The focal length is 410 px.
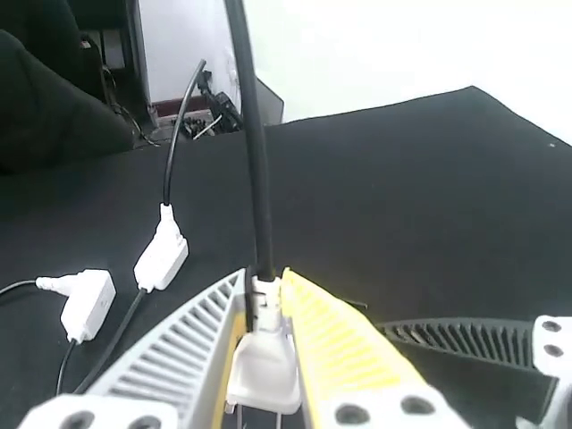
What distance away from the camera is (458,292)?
385 millimetres

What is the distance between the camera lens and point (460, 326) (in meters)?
0.160

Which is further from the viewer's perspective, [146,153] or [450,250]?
[146,153]

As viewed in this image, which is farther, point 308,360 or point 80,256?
point 80,256

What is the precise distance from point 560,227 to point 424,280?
20.6 cm

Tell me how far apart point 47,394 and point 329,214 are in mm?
297

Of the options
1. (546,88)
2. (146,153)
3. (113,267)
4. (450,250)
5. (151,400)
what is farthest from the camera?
(546,88)

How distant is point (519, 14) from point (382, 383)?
70.7 centimetres

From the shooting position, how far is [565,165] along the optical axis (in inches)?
22.33

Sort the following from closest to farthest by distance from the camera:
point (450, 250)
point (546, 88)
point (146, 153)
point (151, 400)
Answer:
1. point (151, 400)
2. point (450, 250)
3. point (146, 153)
4. point (546, 88)

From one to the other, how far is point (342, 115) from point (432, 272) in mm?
296

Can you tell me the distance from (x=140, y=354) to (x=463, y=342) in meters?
0.121

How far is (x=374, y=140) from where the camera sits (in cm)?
56.6

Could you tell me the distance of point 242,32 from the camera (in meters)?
0.110

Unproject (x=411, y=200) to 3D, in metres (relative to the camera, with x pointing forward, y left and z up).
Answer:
(0.478, -0.159, 0.010)

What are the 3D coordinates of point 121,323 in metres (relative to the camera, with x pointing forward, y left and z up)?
(0.324, 0.122, -0.090)

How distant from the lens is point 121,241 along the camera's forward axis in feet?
1.275

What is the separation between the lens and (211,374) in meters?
0.088

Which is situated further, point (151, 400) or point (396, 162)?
point (396, 162)

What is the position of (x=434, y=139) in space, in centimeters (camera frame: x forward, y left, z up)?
(58.3, -22.7, 10.0)

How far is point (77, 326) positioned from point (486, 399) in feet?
0.881

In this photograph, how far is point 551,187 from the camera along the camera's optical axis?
527 mm

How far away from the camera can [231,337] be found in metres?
0.108
